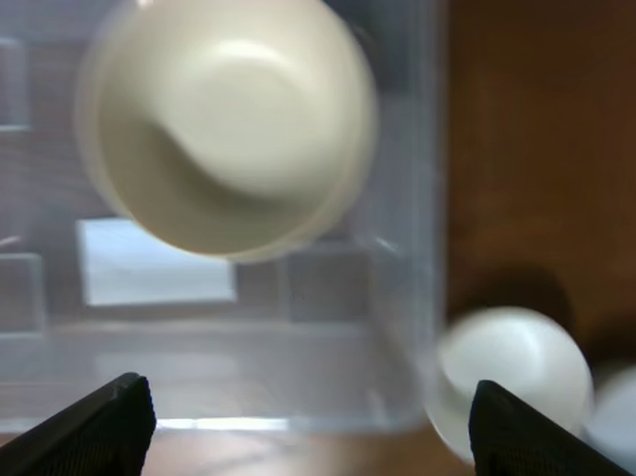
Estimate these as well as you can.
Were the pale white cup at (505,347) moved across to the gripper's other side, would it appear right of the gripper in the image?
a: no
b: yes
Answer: a: no
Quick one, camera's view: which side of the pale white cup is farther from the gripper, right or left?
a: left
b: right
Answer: b: right
